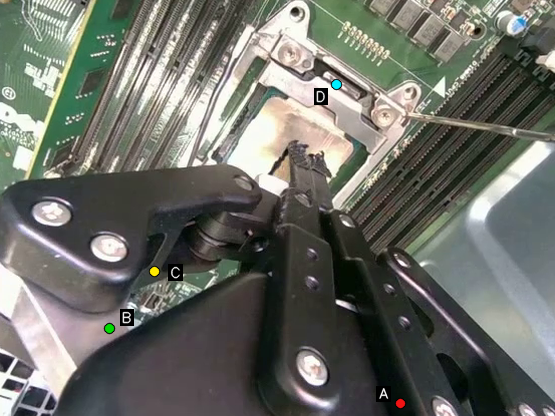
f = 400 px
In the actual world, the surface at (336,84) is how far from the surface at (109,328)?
0.12 m
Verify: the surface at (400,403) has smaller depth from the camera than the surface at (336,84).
Yes
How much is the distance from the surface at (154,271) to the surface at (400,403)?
0.06 m
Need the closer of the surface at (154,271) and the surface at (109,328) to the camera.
The surface at (109,328)
